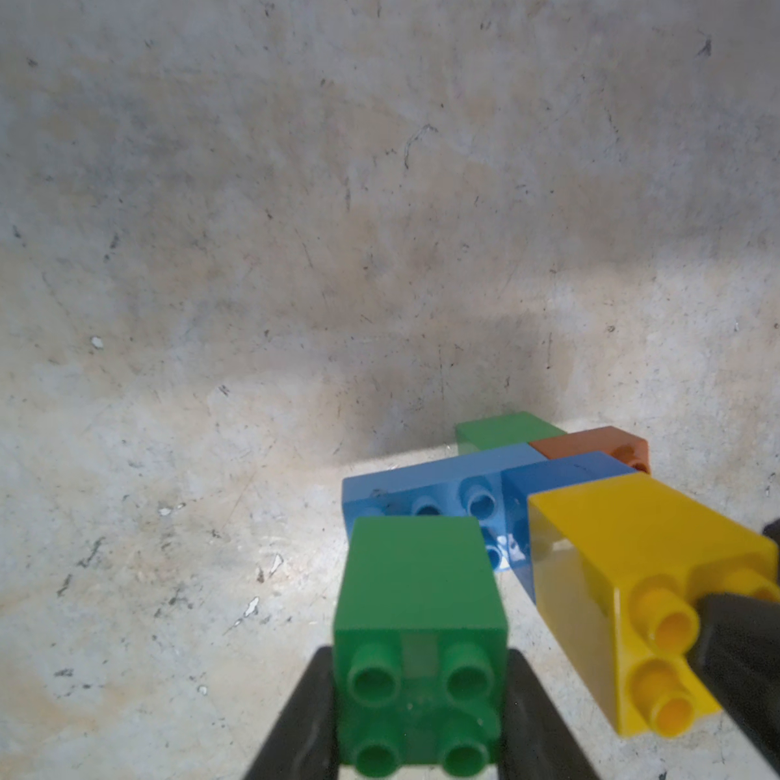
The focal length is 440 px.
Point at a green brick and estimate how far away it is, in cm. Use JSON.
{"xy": [418, 615], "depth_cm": 7.0}
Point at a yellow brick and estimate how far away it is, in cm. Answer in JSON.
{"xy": [635, 550], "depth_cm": 7.7}
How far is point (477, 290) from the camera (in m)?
0.17
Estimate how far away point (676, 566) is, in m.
0.07
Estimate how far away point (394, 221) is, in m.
0.16
